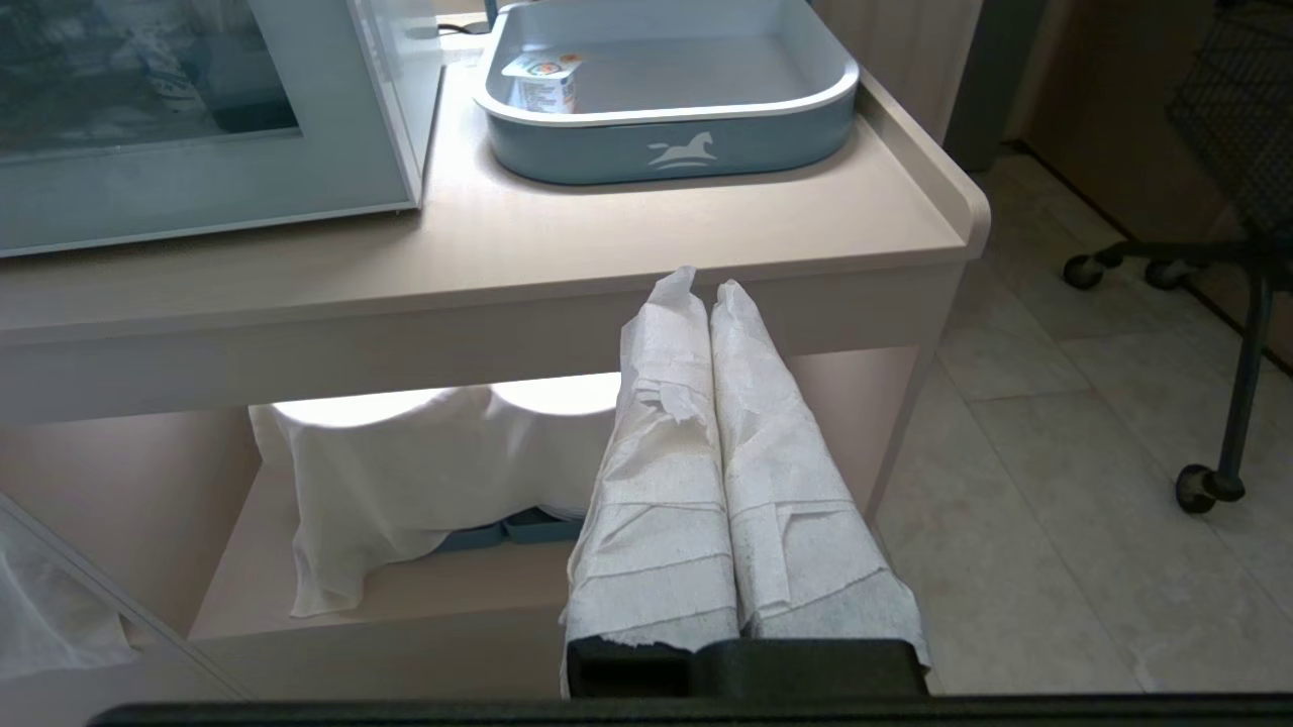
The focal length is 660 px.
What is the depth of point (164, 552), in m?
0.781
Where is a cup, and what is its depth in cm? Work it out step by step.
Pixel: (544, 83)
Endpoints: (510, 80), (574, 84)
Span in pixels = sqrt((574 - 510)**2 + (84 - 80)**2) = 64 px
True span ~ 5.6 cm
Depth = focal length * true span / span in pixels = 660 * 5.6 / 64 = 57.7 cm
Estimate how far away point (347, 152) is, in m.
0.486
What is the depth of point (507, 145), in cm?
57.1
